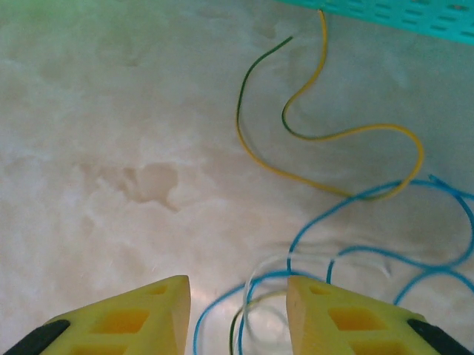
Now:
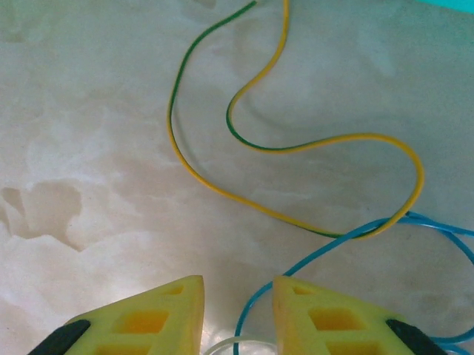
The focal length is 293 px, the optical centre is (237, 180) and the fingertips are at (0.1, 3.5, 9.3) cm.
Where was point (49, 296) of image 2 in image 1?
[155, 243]
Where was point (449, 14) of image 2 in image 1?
[452, 45]
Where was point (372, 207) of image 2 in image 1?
[386, 176]
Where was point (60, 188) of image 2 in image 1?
[163, 168]
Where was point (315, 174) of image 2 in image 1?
[346, 155]
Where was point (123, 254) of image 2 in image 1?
[206, 215]
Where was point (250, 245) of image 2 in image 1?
[298, 209]
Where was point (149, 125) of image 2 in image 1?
[225, 124]
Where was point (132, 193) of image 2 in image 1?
[213, 173]
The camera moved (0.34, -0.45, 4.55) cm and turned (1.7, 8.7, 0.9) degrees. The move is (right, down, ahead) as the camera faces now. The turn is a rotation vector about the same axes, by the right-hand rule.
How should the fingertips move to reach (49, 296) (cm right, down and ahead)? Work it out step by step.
In image 1: (155, 243)
Lens distortion: small
Without the rotation = (155, 243) rotated by (-1.7, -8.7, -0.9) degrees = (105, 258)
Parallax in x = 105 - 49 = 56 px
Pixels from centre = 105 - 237 = -132 px
Depth = (focal length * move right - pixels from centre * move ahead) / parallax = (293 * 0.34 - (-132) * 4.55) / 56 = (99.62 - (-600.6)) / 56 = 700.22 / 56 = 12.5 cm
Right of the camera: about -8.1 cm
Down from the camera: about 5.1 cm
Offset = (right, down, depth) - fingertips = (-8.1, 5.1, 12.5) - (0.1, 3.5, 9.3) = (-8.2, 1.6, 3.2) cm
Between the fingers? no
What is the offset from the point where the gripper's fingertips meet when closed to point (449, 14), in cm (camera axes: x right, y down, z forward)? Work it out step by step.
In image 1: (452, 45)
Lens distortion: small
Without the rotation = (452, 45) rotated by (-1.7, -8.7, -0.9) degrees = (386, 64)
Parallax in x = 386 - 449 = -63 px
Pixels from centre = 386 - 237 = 149 px
Depth = (focal length * move right - pixels from centre * move ahead) / parallax = (293 * 0.34 - 149 * 4.55) / (-63) = (99.62 - 677.95) / (-63) = -578.33 / (-63) = 9.2 cm
Right of the camera = (x - centre x) * depth / focal length = (449 - 237) * 9.2 / 293 = 6.7 cm
Down from the camera = (y - centre y) * depth / focal length = (14 - 180) * 9.2 / 293 = -5.2 cm
Offset = (right, down, depth) - fingertips = (6.7, -5.2, 9.2) - (0.1, 3.5, 9.3) = (6.6, -8.7, -0.1) cm
Between the fingers? no
